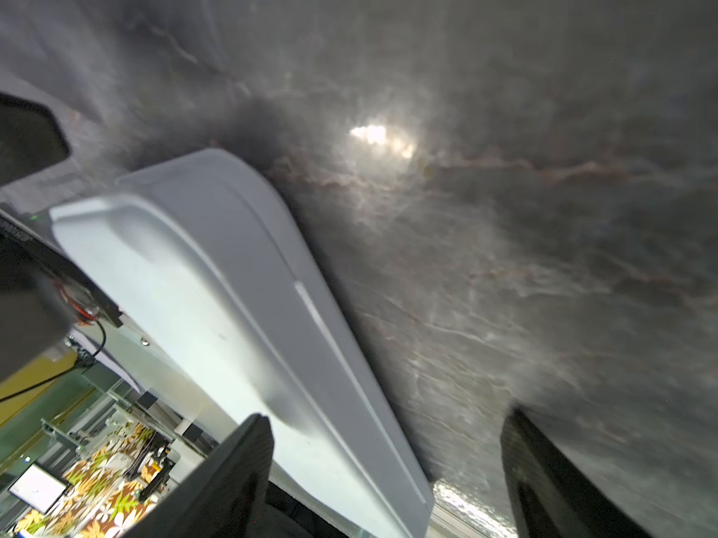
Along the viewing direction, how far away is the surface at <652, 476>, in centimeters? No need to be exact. Approx. 8 centimeters.
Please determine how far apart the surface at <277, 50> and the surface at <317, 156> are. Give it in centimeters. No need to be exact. Approx. 2 centimeters.
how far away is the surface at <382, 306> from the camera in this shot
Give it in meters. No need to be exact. Approx. 0.09 meters.
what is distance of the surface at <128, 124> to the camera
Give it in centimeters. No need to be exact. Approx. 10 centimeters.
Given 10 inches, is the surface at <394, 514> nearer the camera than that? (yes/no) Yes.
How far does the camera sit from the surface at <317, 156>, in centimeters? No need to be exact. Approx. 7 centimeters.
